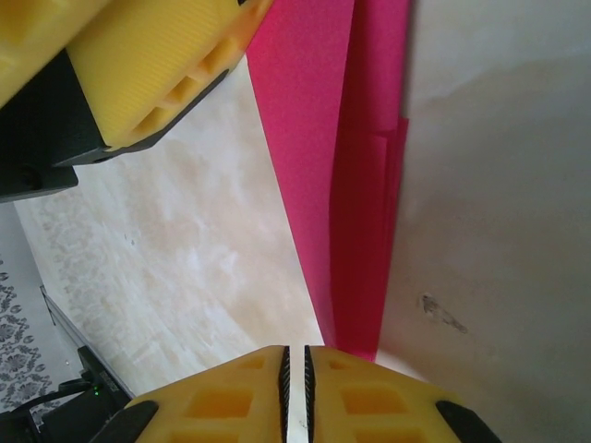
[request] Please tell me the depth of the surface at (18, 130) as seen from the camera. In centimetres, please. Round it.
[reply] 9 cm from the camera.
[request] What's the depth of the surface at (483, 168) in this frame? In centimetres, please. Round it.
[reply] 7 cm.
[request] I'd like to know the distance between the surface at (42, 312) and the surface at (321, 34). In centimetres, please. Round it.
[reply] Around 72 cm.
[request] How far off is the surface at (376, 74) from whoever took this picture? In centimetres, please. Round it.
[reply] It's roughly 7 cm from the lens.
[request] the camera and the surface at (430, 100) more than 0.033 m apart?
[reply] Yes
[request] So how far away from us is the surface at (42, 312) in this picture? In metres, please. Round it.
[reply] I'd estimate 0.61 m.
